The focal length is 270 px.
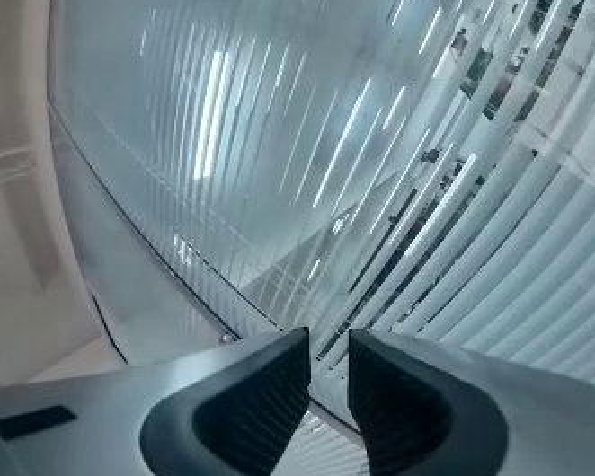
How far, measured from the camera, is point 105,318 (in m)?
1.429

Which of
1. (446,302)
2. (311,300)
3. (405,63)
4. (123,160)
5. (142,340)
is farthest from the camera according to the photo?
(142,340)

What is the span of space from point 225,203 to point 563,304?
0.349 metres

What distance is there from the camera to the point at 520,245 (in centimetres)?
16.2

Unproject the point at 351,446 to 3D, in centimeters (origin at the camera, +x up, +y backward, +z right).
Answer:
(-32.7, -37.4, 7.6)

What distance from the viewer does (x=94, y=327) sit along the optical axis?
5.955 feet

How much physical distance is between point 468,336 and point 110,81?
641 millimetres

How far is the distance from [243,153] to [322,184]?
9.7 cm

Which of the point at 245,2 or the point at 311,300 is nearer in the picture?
the point at 245,2

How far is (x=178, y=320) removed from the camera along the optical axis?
54.5cm

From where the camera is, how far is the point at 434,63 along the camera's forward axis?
14.4 centimetres

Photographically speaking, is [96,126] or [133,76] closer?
[133,76]

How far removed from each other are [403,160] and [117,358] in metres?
2.301

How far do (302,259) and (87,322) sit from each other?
2290mm

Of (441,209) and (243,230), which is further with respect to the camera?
(243,230)

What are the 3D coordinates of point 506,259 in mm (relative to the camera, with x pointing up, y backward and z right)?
(-21, -172, 154)

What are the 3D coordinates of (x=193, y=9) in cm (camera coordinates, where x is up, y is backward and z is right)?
(25.0, -23.2, -12.4)

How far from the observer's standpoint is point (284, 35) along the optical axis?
0.192 m

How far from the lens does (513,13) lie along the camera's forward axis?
101 millimetres

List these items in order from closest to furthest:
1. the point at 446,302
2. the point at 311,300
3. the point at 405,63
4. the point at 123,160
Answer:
the point at 405,63 < the point at 446,302 < the point at 311,300 < the point at 123,160

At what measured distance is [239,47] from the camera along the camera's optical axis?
0.728 feet

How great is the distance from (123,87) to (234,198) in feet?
0.999

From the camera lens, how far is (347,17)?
0.519 feet
